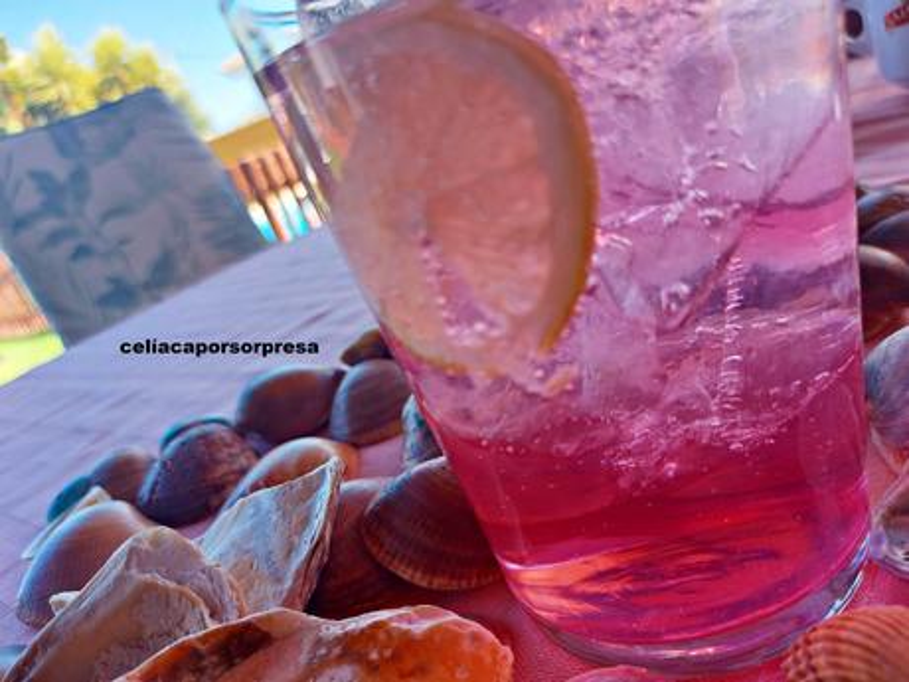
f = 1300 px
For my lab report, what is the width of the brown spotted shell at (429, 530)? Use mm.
About 25mm
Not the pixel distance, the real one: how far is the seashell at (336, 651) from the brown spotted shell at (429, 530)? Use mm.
About 46mm
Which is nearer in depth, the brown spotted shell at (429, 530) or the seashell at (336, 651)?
The seashell
